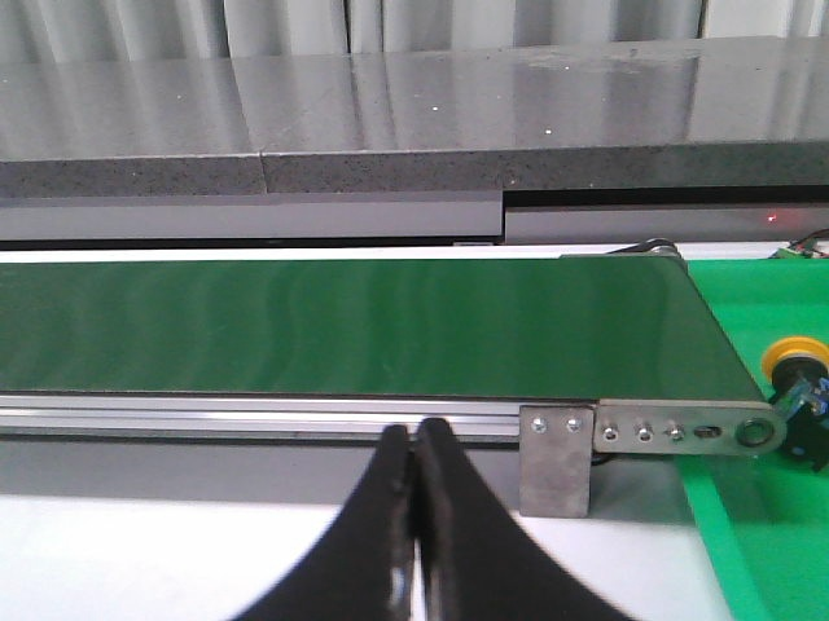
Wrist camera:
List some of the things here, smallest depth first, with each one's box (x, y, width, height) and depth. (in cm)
metal bracket: [593, 400, 193, 57], 29.1 cm
metal bracket: [519, 406, 76, 112], 30.1 cm
green conveyor belt: [679, 260, 150, 361], 31.1 cm
green conveyor belt: [0, 255, 762, 146], 34.8 cm

